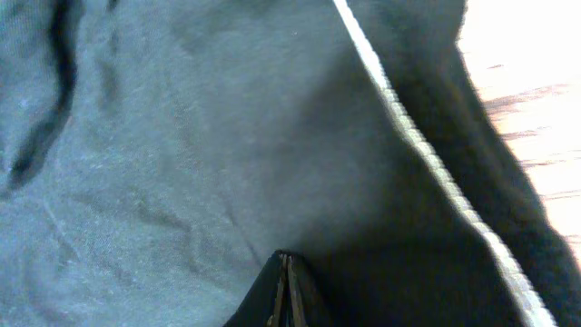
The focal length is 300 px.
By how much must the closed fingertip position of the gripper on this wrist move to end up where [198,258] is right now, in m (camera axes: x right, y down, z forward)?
(-0.033, 0.001, 0.013)

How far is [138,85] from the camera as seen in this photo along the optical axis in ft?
0.369

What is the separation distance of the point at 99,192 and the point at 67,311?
6.3 centimetres

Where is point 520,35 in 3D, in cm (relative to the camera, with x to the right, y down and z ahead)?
(5.8, -3.1, 7.2)

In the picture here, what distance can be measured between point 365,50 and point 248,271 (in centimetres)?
8.1

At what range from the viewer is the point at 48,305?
0.138 metres

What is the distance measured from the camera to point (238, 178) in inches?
3.94

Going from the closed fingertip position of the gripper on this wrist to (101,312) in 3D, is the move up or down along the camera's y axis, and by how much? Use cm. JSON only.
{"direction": "down", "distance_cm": 3.1}

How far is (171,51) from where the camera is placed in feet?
0.349

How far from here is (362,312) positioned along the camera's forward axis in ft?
0.295

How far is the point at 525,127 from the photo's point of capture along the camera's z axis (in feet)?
0.244

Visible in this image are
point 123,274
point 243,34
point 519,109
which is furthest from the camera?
point 123,274

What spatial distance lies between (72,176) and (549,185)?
0.167m

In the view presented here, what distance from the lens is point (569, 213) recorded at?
7.4 cm

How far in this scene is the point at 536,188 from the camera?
0.075m

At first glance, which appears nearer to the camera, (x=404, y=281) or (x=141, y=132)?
(x=404, y=281)

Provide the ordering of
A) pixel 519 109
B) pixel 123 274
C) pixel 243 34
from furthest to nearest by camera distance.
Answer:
pixel 123 274 → pixel 243 34 → pixel 519 109

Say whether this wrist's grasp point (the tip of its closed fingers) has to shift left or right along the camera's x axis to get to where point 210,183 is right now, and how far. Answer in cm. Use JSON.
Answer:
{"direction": "left", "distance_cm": 2.7}

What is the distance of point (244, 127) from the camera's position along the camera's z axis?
0.322ft

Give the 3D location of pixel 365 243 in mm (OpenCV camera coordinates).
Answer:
(23, 24, 88)

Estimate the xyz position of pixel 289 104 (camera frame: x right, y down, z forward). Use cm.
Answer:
(0.0, -1.8, 9.2)

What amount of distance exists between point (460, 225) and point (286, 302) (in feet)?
0.170

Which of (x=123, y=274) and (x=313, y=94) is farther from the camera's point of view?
(x=123, y=274)

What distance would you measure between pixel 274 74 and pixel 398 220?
5.8cm

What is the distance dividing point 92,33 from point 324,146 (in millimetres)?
107

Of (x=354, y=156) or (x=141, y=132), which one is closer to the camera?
(x=354, y=156)

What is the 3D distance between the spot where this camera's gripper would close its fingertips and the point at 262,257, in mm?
10
